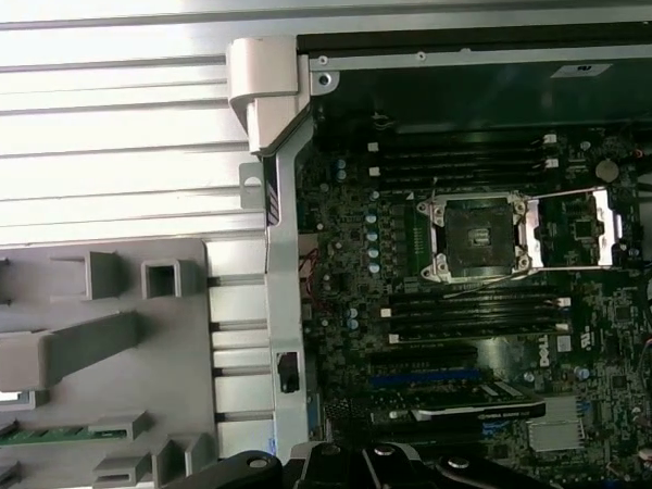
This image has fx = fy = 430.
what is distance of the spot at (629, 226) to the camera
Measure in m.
0.372 m
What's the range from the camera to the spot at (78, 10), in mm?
387 mm
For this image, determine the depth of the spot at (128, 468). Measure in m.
0.340 m
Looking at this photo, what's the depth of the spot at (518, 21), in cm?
40.0 cm
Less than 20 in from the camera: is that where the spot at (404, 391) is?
Yep
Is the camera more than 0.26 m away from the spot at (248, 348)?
Yep
